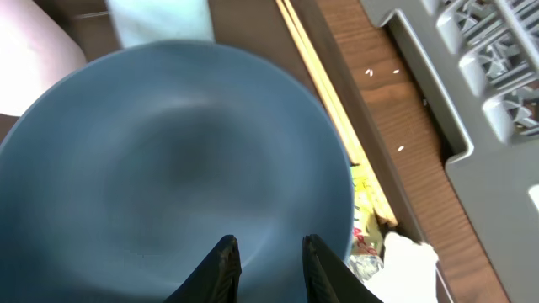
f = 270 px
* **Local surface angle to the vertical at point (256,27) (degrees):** 88 degrees
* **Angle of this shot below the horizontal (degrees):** 70 degrees
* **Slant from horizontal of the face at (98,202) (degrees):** 19 degrees
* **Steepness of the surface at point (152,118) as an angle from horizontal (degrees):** 26 degrees
